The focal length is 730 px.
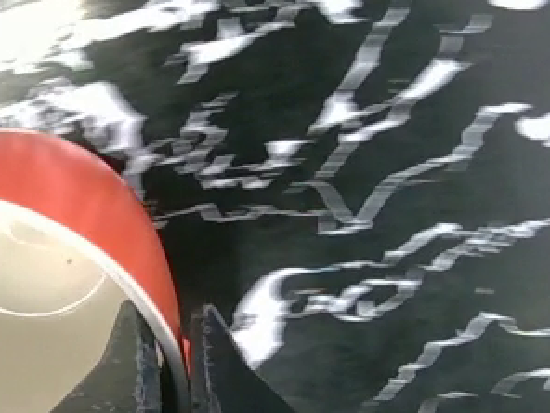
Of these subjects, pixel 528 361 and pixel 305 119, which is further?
pixel 528 361

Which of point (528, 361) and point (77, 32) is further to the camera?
point (528, 361)

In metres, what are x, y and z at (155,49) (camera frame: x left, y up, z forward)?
(0.036, 0.047, 0.218)

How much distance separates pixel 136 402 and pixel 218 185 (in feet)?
0.458

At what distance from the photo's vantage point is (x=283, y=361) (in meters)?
0.236

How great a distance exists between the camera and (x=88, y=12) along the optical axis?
0.213 m

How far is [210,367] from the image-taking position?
10.4 cm

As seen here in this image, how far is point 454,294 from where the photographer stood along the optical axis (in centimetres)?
24.4

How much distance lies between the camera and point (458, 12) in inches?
9.25

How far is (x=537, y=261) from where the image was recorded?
0.249 metres

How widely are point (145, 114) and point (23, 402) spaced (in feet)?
0.302

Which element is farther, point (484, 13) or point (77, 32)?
point (484, 13)

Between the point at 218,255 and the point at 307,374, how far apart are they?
4.9 cm

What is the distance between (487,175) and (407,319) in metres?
0.052

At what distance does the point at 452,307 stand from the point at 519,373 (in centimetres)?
3.3

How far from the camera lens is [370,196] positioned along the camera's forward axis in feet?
0.773

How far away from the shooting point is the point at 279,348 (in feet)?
0.771

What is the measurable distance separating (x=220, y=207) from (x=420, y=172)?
0.213 ft

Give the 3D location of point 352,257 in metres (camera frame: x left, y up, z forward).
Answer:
(-0.024, -0.016, 0.236)

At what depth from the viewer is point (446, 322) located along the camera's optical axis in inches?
9.64

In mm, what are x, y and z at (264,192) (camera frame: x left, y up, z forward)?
(4, 4, 229)
